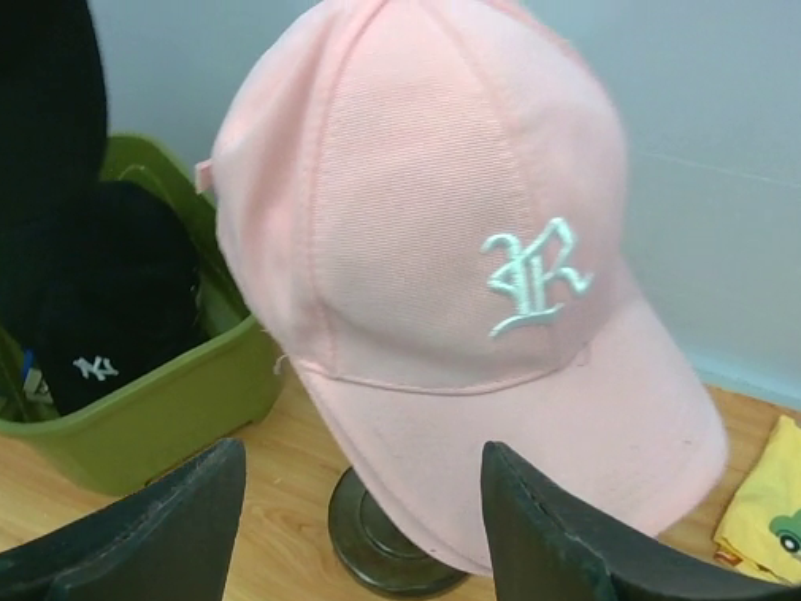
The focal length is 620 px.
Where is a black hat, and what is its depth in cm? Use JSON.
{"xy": [94, 281], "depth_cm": 51.4}
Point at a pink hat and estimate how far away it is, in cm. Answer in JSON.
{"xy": [414, 170], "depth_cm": 20.1}
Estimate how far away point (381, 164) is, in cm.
20.2
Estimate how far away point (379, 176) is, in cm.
20.3
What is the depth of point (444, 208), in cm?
20.4
